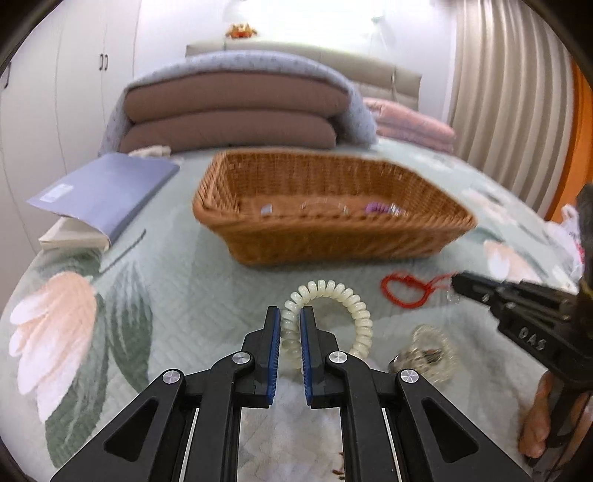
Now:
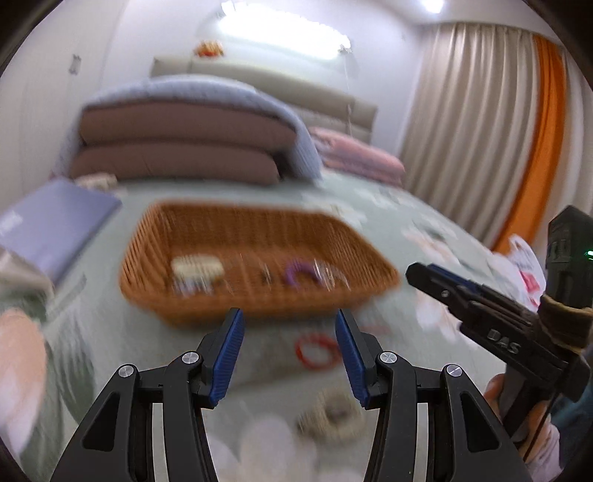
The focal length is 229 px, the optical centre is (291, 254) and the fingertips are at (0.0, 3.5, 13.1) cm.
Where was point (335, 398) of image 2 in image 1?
[429, 335]
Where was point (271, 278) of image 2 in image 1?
[349, 214]
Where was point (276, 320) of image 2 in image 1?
[356, 258]
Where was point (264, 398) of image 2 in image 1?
[354, 335]
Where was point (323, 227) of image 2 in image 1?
[392, 174]
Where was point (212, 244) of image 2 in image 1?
[282, 193]
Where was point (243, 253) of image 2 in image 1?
[316, 199]
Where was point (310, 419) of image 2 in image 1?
[406, 356]
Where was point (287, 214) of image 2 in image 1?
[356, 160]
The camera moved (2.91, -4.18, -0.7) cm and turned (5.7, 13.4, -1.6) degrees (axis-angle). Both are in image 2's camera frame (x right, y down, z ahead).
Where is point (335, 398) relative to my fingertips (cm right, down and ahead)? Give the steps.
Same point in image 1: (429, 335)
Lens distortion: too large to triangulate
Estimated depth ≈ 16.4 cm
Right of the camera ≈ 3.7 cm
Down from the camera ≈ 12.2 cm
From the fingertips = (right, down, depth) - fingertips = (3.7, 12.2, 16.4) - (0.0, 3.5, 13.1) = (3.7, 8.7, 3.3) cm
Between the fingers? no
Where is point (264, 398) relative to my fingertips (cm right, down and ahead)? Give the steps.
Same point in image 1: (354, 335)
Lens distortion: too large to triangulate
Estimated depth ≈ 15.8 cm
Right of the camera ≈ -2.2 cm
Down from the camera ≈ 11.7 cm
From the fingertips = (right, down, depth) - fingertips = (-2.2, 11.7, 15.8) - (0.0, 3.5, 13.1) = (-2.2, 8.2, 2.7) cm
Between the fingers? no
